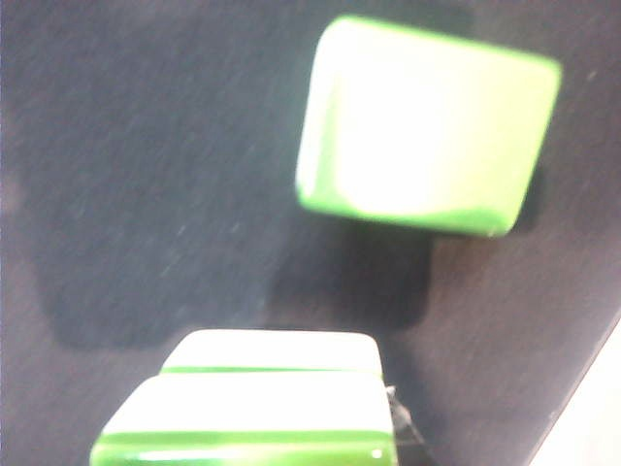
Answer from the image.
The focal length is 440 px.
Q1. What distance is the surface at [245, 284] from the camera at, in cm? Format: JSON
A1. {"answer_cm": 13.4}

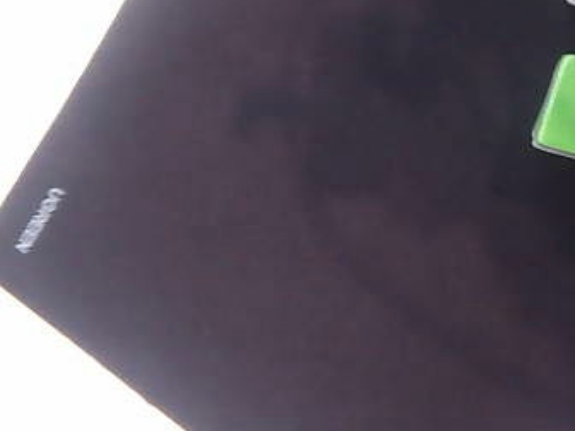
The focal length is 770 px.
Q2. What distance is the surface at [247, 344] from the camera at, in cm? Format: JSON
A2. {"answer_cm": 34.8}

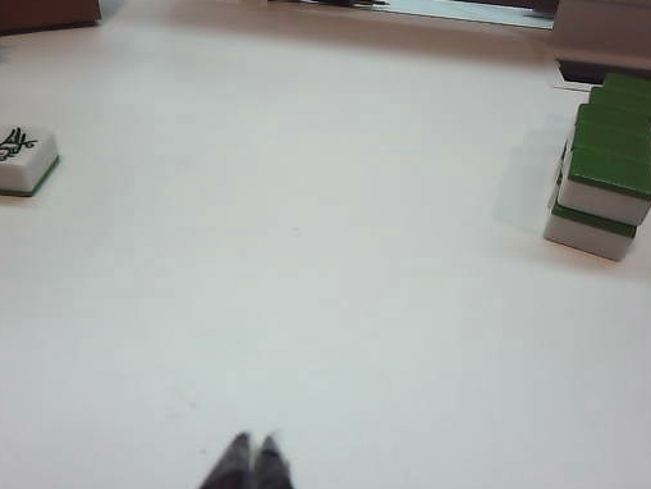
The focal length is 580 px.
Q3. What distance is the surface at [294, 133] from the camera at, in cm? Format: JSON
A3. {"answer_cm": 41.8}

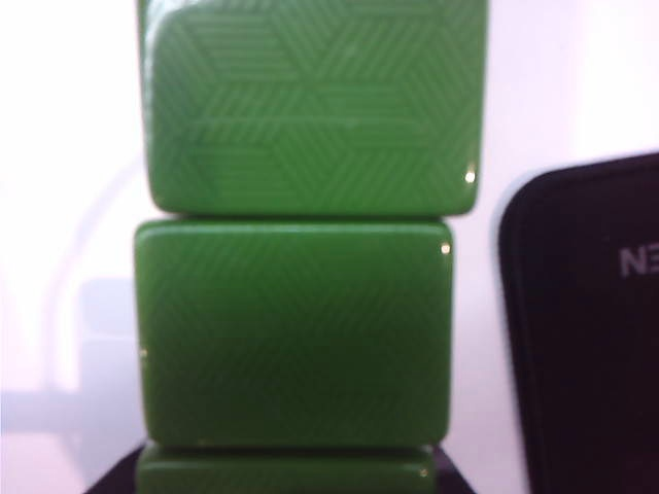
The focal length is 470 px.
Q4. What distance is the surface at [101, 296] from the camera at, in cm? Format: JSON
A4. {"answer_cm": 10.9}

